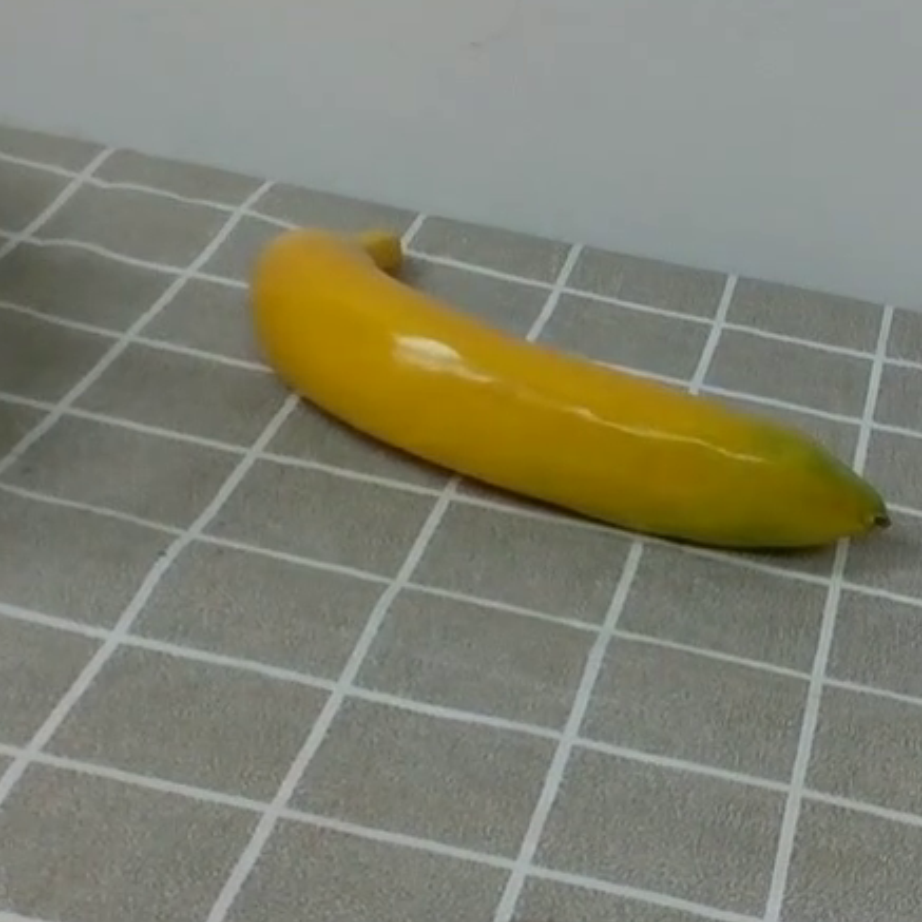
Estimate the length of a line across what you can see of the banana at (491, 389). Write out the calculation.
Real size ≈ 16.7 cm
Edge pixels: (253, 273), (812, 546)
Size in the image = √((812 - 253)² + (546 - 273)²) = 622 px
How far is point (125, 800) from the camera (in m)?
0.37
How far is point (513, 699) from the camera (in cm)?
41.6
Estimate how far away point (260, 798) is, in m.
0.38
